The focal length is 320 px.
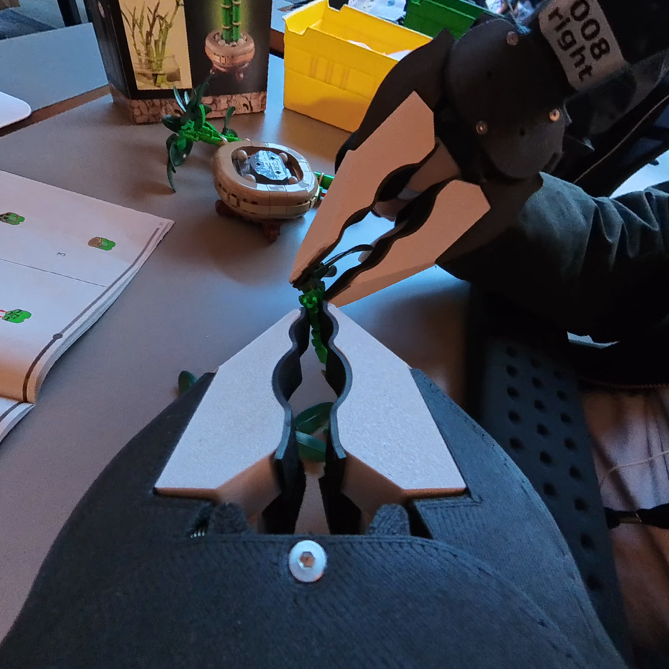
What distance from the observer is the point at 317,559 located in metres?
0.051

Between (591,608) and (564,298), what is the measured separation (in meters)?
0.311

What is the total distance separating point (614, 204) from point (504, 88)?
234 millimetres

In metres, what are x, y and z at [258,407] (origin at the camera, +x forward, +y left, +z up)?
(0.082, 0.020, -0.019)

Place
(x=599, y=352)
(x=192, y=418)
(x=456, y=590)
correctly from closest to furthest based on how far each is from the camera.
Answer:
(x=456, y=590) → (x=192, y=418) → (x=599, y=352)

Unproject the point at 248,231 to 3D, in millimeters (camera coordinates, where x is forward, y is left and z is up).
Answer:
(318, 88, 103)

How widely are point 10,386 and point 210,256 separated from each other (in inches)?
6.63

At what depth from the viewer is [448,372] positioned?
0.280 metres

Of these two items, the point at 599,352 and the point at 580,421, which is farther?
the point at 599,352

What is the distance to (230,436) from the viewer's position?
74 millimetres

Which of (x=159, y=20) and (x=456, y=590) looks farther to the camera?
(x=159, y=20)

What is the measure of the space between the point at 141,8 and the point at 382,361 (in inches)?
17.50

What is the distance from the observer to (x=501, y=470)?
0.227 ft

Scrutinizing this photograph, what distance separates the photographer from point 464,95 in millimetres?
152

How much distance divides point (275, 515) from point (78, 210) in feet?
1.004

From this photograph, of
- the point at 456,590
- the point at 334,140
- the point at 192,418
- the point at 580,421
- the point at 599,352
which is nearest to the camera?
the point at 456,590

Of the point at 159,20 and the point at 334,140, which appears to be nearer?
the point at 159,20

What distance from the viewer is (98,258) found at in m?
0.250

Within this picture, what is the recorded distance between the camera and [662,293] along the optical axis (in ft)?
0.954

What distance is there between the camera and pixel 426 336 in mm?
298

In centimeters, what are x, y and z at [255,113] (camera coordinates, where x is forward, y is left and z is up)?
(47.0, 11.9, 32.3)

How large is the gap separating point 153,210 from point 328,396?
9.73 inches

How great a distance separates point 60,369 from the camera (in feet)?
0.639
